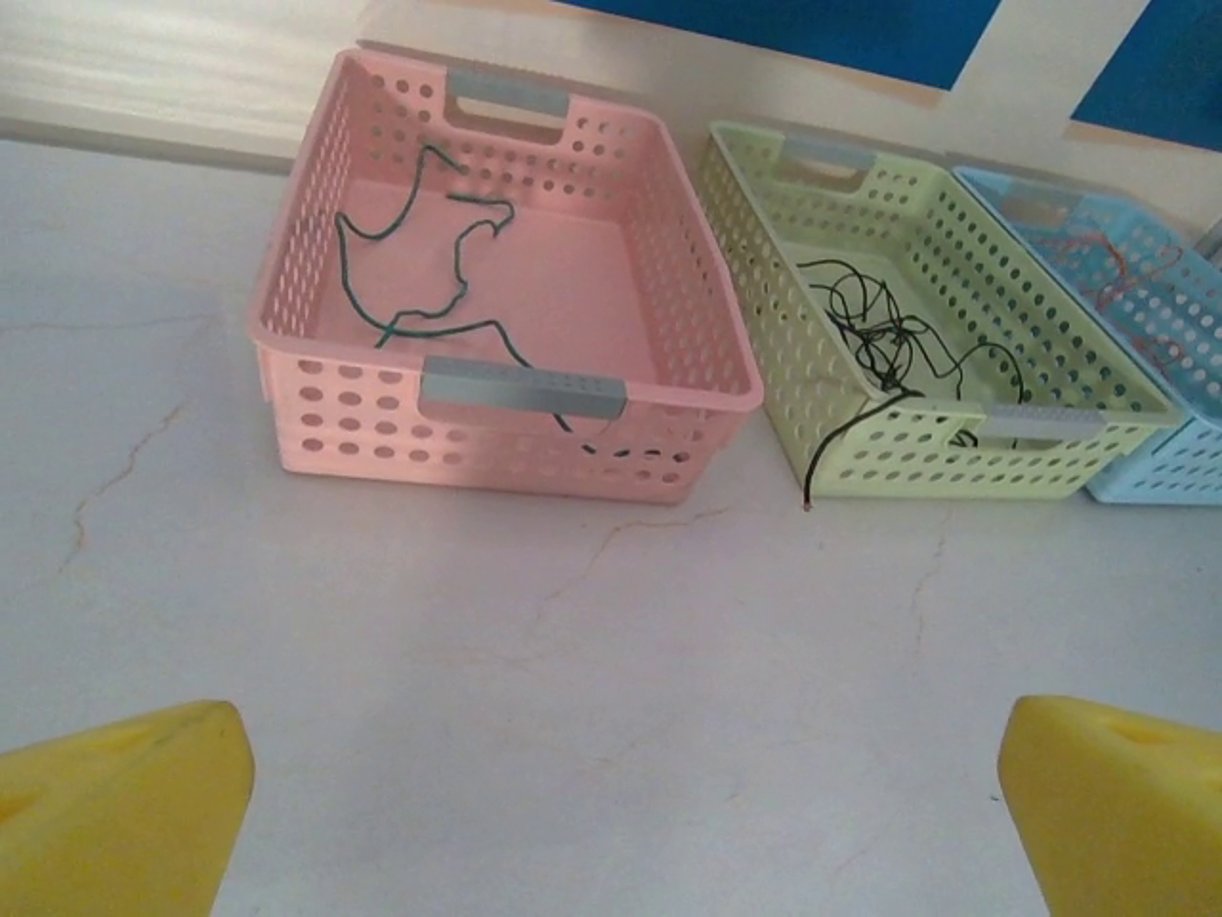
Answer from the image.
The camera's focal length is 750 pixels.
In reality, the pink basket near column 499, row 430 is 0.211 metres wide.
The distance separating the pink basket near column 499, row 430 and the desk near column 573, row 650 is roughly 0.096 metres.
The camera is separated from the desk by 0.309 metres.
The green basket near column 936, row 459 and the pink basket near column 499, row 430 differ in depth, and the closer of them is the pink basket.
